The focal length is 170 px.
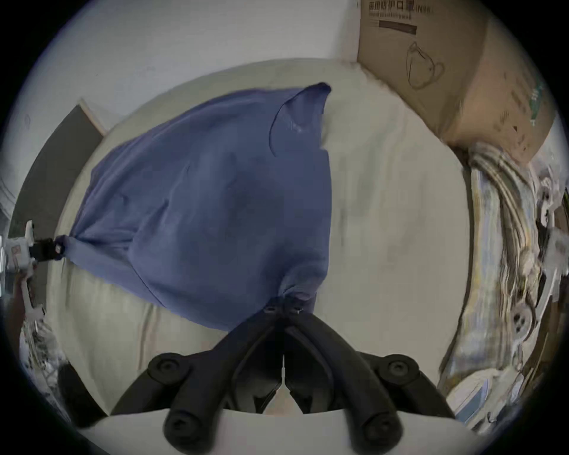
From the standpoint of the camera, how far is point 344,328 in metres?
0.11

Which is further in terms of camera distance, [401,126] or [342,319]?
[401,126]

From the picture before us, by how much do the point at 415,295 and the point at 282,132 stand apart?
0.23 m

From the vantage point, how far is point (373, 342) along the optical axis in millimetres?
101

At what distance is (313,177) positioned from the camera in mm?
167

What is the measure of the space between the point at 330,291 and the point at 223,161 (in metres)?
0.19

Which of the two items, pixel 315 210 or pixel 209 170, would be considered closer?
pixel 315 210

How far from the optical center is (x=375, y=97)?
248mm

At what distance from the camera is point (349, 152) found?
177mm

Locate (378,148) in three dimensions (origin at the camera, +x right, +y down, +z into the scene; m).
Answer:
(0.121, -0.101, 0.179)

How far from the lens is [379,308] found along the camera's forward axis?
0.365ft

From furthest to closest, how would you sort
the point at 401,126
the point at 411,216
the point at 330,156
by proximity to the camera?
1. the point at 401,126
2. the point at 330,156
3. the point at 411,216

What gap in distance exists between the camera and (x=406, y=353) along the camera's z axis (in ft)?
0.30

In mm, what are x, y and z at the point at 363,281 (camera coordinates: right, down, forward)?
(64, 43, 121)

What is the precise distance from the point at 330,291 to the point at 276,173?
0.13 meters

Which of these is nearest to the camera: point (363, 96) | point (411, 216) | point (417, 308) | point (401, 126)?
point (417, 308)

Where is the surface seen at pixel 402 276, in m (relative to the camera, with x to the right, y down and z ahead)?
(0.102, 0.042, 0.119)

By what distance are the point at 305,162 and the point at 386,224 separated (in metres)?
0.11

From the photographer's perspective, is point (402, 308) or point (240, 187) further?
point (240, 187)

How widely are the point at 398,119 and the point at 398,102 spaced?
0.336ft

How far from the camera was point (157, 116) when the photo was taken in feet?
1.05

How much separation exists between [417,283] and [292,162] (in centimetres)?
17.6

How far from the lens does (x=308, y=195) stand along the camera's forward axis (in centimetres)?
15.9
